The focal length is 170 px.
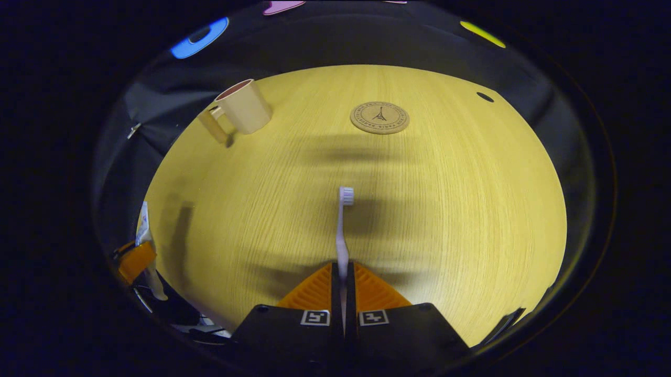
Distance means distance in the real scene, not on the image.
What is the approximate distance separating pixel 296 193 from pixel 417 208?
0.133 m

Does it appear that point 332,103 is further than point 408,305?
Yes

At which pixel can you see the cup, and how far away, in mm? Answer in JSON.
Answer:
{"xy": [241, 107], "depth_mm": 207}

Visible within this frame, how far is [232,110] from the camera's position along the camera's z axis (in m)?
0.204

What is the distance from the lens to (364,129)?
21.9cm

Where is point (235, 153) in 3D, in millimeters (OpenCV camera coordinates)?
(-174, -78, 245)

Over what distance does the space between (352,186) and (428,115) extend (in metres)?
0.195

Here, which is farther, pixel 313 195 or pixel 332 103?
pixel 332 103

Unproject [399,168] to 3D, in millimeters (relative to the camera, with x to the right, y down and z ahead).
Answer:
(73, -33, 186)

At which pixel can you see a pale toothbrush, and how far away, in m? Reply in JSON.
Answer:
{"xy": [342, 253], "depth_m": 0.145}

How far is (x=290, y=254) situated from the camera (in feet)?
0.516

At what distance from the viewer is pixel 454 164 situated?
17.6 centimetres

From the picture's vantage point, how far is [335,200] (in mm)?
178

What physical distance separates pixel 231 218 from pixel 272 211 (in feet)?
0.211

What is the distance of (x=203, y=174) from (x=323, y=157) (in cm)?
23.3

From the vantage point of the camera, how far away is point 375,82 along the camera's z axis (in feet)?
0.959

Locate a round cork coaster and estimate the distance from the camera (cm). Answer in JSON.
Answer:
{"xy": [379, 117], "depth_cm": 22.8}

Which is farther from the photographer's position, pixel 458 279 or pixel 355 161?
pixel 355 161

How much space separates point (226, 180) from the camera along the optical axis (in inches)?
8.65

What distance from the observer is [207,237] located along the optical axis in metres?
0.180
